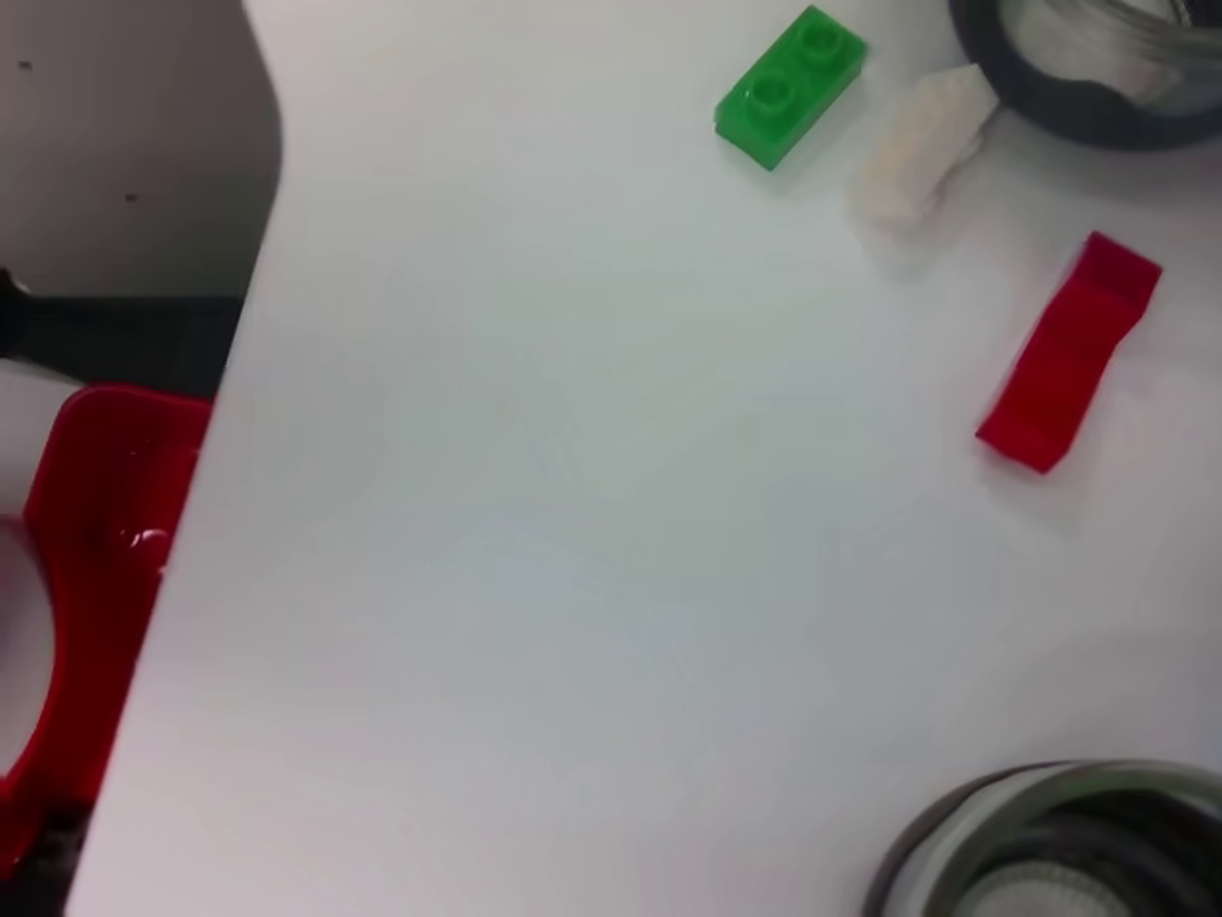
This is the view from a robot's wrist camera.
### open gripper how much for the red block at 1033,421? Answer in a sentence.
For the red block at 1033,421, the width is 1.5 centimeters.

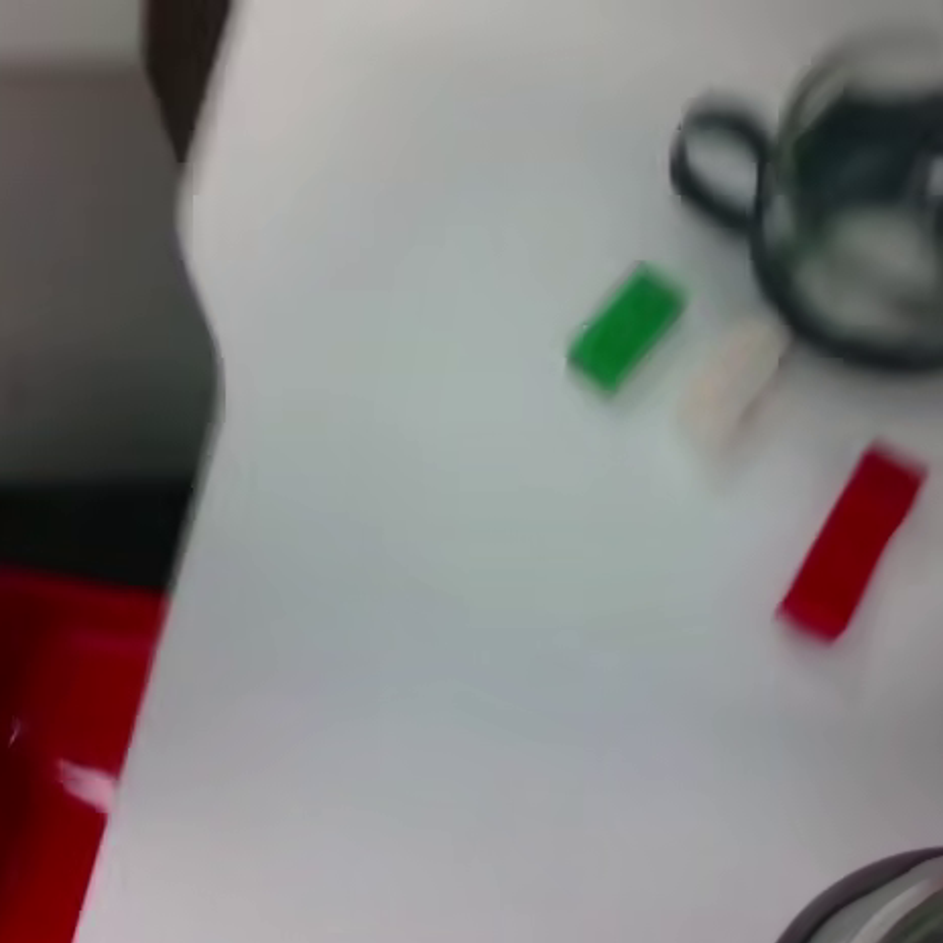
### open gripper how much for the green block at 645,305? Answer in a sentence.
For the green block at 645,305, the width is 1.6 centimeters.

